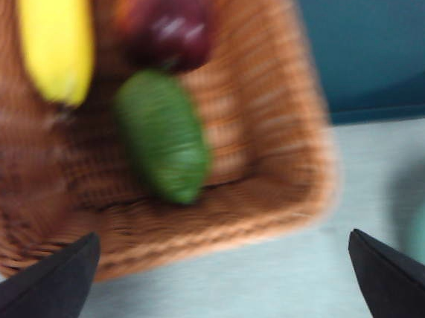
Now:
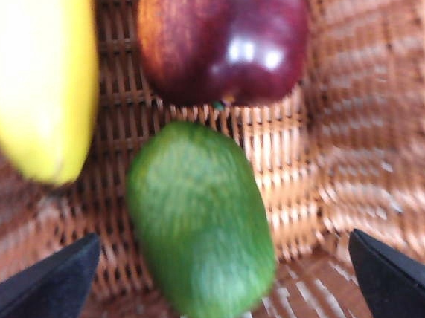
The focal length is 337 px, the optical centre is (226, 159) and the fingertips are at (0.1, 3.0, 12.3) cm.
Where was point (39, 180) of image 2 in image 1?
[57, 100]
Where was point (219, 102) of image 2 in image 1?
[164, 63]
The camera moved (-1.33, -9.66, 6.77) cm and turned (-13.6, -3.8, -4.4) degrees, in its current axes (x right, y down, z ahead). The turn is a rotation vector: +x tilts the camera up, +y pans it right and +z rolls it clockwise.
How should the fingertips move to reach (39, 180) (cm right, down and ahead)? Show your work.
Match in image 1: (57, 100)
Lens distortion: small
Without the rotation = (57, 100) rotated by (13.6, 3.8, 4.4) degrees = (81, 3)
Shift in y = 3 − 180 = -177 px
Pixels from centre = 3 − 159 = -156 px
Depth = (focal length × move down − pixels from centre × move ahead) ÷ shift = (337 × (-9.66) − (-156) × 6.77) ÷ (-177) = (-3255.42 − (-1056.12)) ÷ (-177) = -2199.3 ÷ (-177) = 12.4 cm
Right of the camera = (x − centre x) × depth ÷ focal length = (39 − 226) × 12.4 ÷ 337 = -6.9 cm
Down from the camera = (y − centre y) × depth ÷ focal length = (180 − 159) × 12.4 ÷ 337 = 0.8 cm
From the fingertips = (right, down, depth) − fingertips = (-6.9, 0.8, 12.4) − (0.1, 3.0, 12.3) = (-7.0, -2.2, 0.1) cm
If I closed now, would that point be between the fingertips? no
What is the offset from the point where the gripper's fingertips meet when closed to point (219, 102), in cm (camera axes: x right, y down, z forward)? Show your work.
Match in image 1: (164, 63)
Lens distortion: small
Without the rotation = (164, 63) rotated by (13.6, 3.8, 4.4) degrees = (193, -34)
Shift in y = -34 − 102 = -136 px
Pixels from centre = -34 − 159 = -193 px
Depth = (focal length × move down − pixels from centre × move ahead) ÷ shift = (337 × (-9.66) − (-193) × 6.77) ÷ (-136) = (-3255.42 − (-1306.61)) ÷ (-136) = -1948.81 ÷ (-136) = 14.3 cm
Right of the camera = (x − centre x) × depth ÷ focal length = (219 − 226) × 14.3 ÷ 337 = -0.3 cm
Down from the camera = (y − centre y) × depth ÷ focal length = (102 − 159) × 14.3 ÷ 337 = -2.4 cm
From the fingertips = (right, down, depth) − fingertips = (-0.3, -2.4, 14.3) − (0.1, 3.0, 12.3) = (-0.4, -5.4, 2.0) cm
If I closed now, would that point be between the fingertips? no
